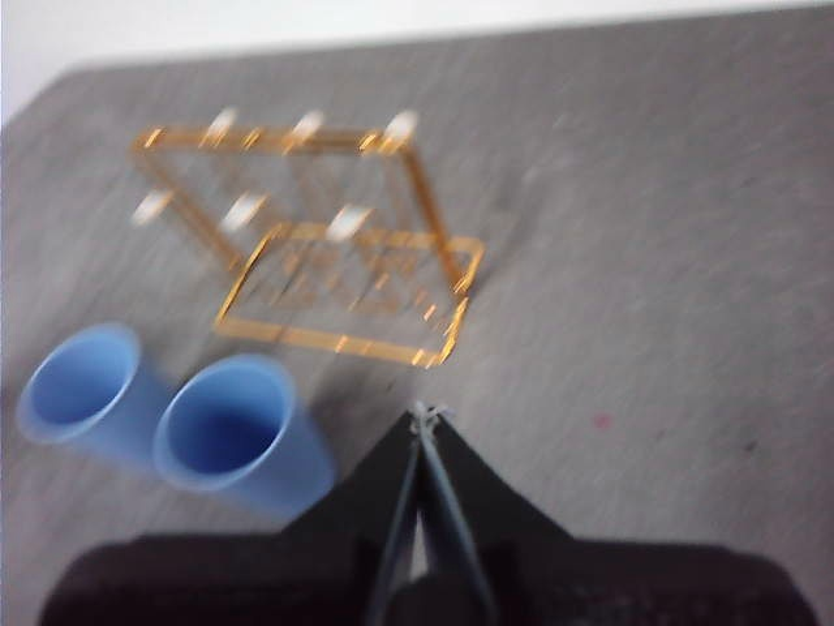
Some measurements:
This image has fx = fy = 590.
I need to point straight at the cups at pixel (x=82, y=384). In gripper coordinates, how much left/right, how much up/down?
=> 10.0 in left, then 5.3 in down.
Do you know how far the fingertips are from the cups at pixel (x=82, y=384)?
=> 15.6 in.
